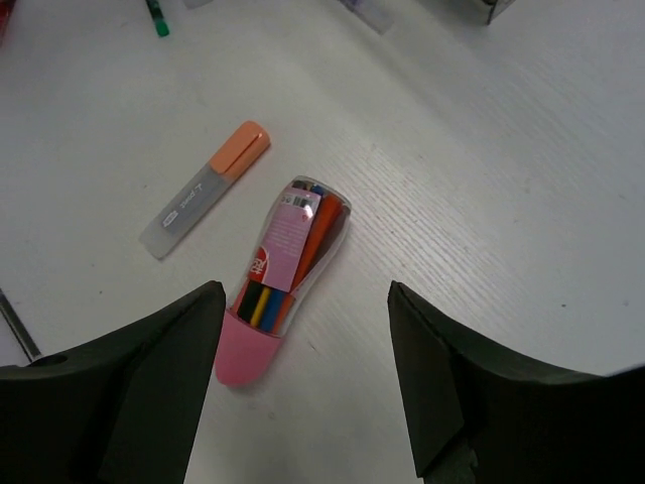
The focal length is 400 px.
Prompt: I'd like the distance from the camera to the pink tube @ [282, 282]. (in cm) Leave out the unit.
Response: 23

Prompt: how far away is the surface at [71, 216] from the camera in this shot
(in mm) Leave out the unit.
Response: 299

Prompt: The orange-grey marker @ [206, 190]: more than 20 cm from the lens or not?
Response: Yes.

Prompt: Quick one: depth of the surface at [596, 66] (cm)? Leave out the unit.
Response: 27

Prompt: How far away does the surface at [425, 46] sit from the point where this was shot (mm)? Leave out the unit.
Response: 289

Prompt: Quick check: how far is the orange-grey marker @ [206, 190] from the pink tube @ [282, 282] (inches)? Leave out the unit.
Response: 4

